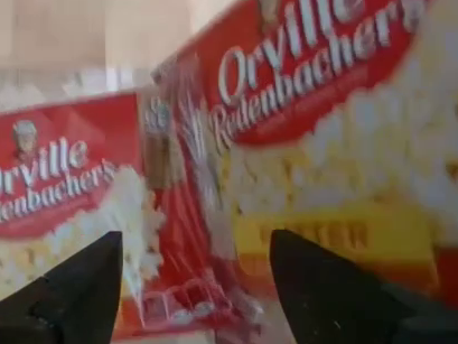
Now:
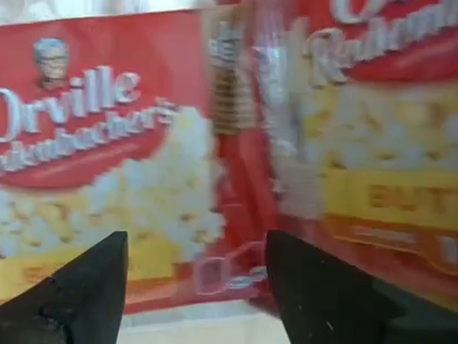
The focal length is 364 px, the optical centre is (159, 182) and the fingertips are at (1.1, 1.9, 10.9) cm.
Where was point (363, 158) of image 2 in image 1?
[251, 205]
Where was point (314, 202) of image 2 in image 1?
[229, 243]
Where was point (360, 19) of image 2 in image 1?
[233, 99]
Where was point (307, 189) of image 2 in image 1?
[224, 233]
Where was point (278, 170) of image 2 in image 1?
[206, 218]
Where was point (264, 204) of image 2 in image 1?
[199, 247]
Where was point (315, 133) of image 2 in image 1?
[222, 187]
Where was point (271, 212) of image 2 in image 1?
[205, 253]
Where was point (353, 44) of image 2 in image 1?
[231, 117]
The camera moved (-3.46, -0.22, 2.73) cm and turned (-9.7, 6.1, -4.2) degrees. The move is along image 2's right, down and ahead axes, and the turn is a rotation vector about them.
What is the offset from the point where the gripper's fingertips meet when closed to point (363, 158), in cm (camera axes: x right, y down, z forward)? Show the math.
In image 1: (251, 205)
Lens distortion: small
Without the rotation = (251, 205) rotated by (9.7, -6.1, 4.2) degrees = (211, 149)
Shift in x = 211 − 363 = -152 px
Pixels from centre = 211 − 159 = 52 px
Depth = (focal length × move right − pixels from centre × move ahead) / shift = (364 × (-3.46) − 52 × 2.73) / (-152) = (-1259.44 − 141.96) / (-152) = -1401.4 / (-152) = 9.2 cm
Right of the camera = (x − centre x) × depth / focal length = (363 − 159) × 9.2 / 364 = 5.2 cm
Down from the camera = (y − centre y) × depth / focal length = (158 − 182) × 9.2 / 364 = -0.6 cm
From the fingertips = (right, down, depth) − fingertips = (5.2, -0.6, 9.2) − (1.1, 1.9, 10.9) = (4.1, -2.5, -1.7) cm
Would closing now pinch that exact spot? no
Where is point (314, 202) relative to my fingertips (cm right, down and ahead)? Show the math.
In image 1: (229, 243)
Lens distortion: small
Without the rotation = (229, 243) rotated by (9.7, -6.1, 4.2) degrees = (186, 184)
Shift in x = 186 − 314 = -128 px
Pixels from centre = 186 − 159 = 27 px
Depth = (focal length × move right − pixels from centre × move ahead) / shift = (364 × (-3.46) − 27 × 2.73) / (-128) = (-1259.44 − 73.71) / (-128) = -1333.15 / (-128) = 10.4 cm
Right of the camera = (x − centre x) × depth / focal length = (314 − 159) × 10.4 / 364 = 4.4 cm
Down from the camera = (y − centre y) × depth / focal length = (202 − 182) × 10.4 / 364 = 0.6 cm
From the fingertips = (right, down, depth) − fingertips = (4.4, 0.6, 10.4) − (1.1, 1.9, 10.9) = (3.3, -1.3, -0.5) cm
Would closing now pinch that exact spot? maybe
